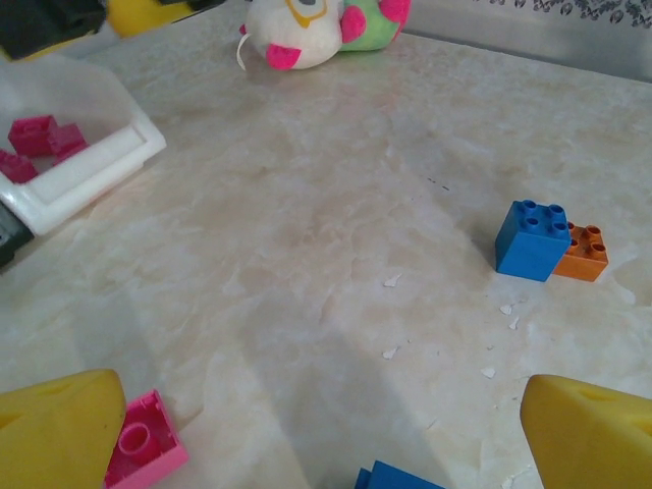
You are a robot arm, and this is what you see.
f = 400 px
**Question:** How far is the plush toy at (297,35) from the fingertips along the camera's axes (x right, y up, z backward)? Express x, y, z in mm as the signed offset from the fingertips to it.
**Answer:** -24, 265, -338

